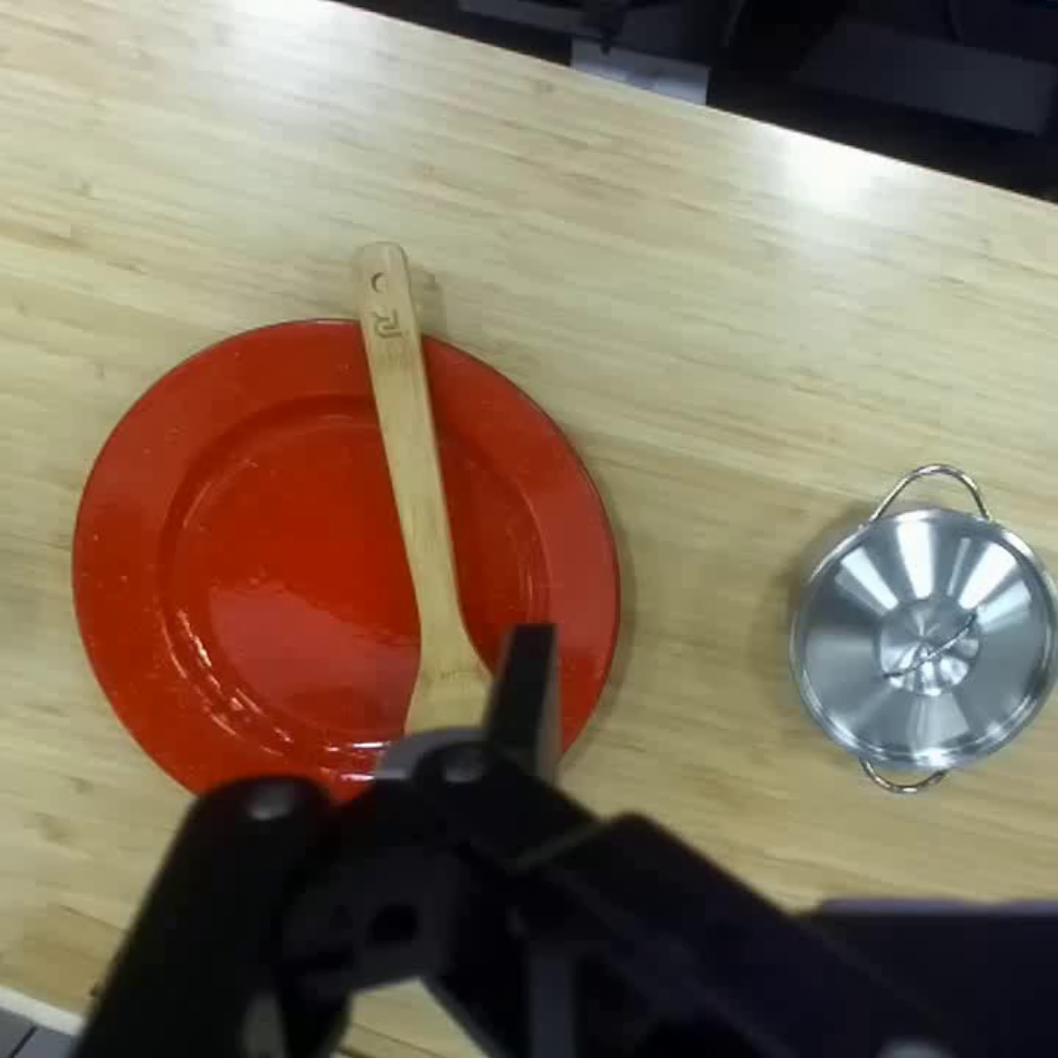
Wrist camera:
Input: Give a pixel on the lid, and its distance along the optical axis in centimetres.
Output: x=861, y=684, 48cm
